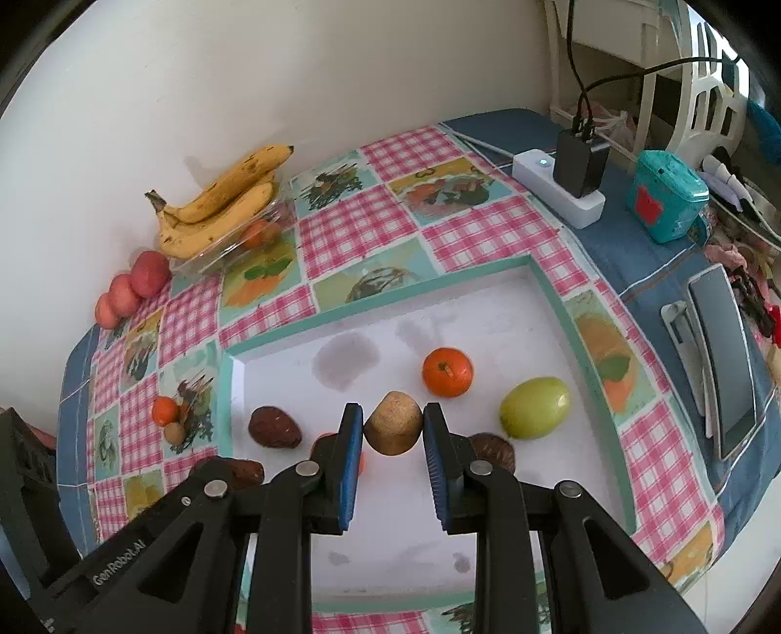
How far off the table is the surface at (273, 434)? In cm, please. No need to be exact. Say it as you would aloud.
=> three centimetres
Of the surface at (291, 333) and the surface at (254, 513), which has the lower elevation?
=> the surface at (291, 333)
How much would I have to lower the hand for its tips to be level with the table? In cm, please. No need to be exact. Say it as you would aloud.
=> ten centimetres
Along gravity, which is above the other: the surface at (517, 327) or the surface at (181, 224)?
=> the surface at (181, 224)
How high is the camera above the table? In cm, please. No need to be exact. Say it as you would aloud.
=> twenty-three centimetres
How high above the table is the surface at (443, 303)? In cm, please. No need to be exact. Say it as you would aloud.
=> zero centimetres
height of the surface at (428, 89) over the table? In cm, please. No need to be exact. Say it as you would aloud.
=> five centimetres
